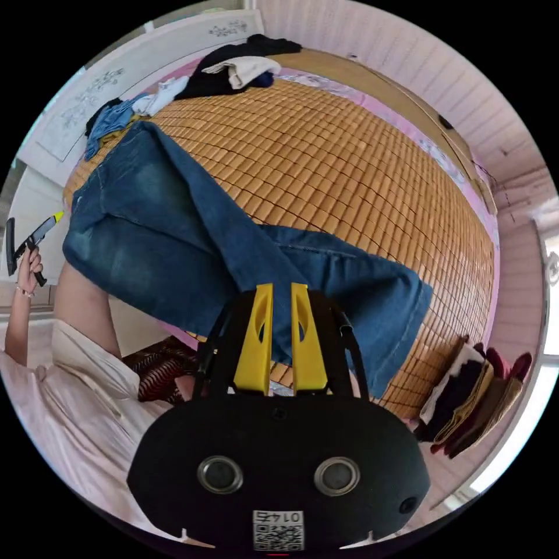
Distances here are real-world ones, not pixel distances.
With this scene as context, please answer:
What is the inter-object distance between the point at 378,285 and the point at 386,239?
127 mm

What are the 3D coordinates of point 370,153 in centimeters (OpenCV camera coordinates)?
(25.0, -37.0, 32.6)

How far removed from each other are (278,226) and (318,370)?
0.273 m

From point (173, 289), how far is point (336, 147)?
513 millimetres

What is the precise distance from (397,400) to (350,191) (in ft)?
1.774

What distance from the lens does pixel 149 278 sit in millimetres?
271

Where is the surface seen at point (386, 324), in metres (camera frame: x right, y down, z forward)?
(0.203, 0.074, 0.272)

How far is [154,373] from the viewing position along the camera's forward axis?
1.126 feet

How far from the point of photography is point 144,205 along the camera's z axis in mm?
268

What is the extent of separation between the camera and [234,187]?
30.5 centimetres

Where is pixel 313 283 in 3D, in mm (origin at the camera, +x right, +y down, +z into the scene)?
(57, -4, 286)

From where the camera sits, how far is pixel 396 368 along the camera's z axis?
0.292 m

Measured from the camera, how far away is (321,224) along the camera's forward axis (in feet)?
1.011

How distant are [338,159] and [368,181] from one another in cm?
9.3

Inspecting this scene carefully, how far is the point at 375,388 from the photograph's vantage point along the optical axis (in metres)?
0.290

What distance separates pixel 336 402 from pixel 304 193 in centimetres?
35.7

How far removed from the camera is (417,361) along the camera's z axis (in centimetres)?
30.9

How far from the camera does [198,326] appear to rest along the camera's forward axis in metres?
0.274
